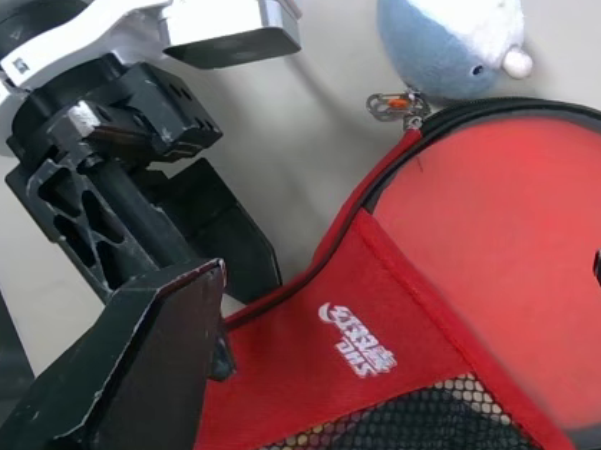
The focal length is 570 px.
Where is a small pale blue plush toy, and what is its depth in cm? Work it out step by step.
Pixel: (452, 20)
Opposite edges: (378, 34), (520, 4)
Size in the image = sqrt((520 - 378)^2 + (34 - 4)^2) = 145 px
Real size: about 7.4 cm
Depth = focal length * real size / size in the image = 570 * 7.4 / 145 = 29.1 cm
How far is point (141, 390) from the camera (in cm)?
6.7
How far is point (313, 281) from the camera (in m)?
0.251
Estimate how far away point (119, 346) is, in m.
0.068
